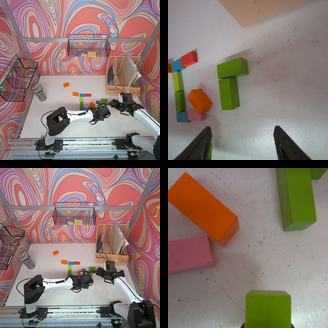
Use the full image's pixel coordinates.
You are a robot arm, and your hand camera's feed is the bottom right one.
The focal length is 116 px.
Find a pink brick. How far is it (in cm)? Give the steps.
Position in the image: (178, 255)
Endpoints: (175, 240), (180, 271)
Apparent size = sqrt((180 - 175)^2 + (271 - 240)^2) = 31 px
Actual size: about 2.9 cm
Distance from the camera = focal length * actual size / apparent size = 116 * 2.9 / 31 = 10.9 cm
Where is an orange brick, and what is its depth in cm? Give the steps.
Position in the image: (201, 208)
Endpoints: (193, 222), (215, 197)
Apparent size = sqrt((215 - 193)^2 + (222 - 197)^2) = 33 px
Actual size: about 2.9 cm
Distance from the camera = focal length * actual size / apparent size = 116 * 2.9 / 33 = 10.2 cm
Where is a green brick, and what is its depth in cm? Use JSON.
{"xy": [267, 306], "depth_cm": 7.8}
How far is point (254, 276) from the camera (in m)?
0.14
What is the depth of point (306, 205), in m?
0.12
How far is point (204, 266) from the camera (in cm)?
11.6
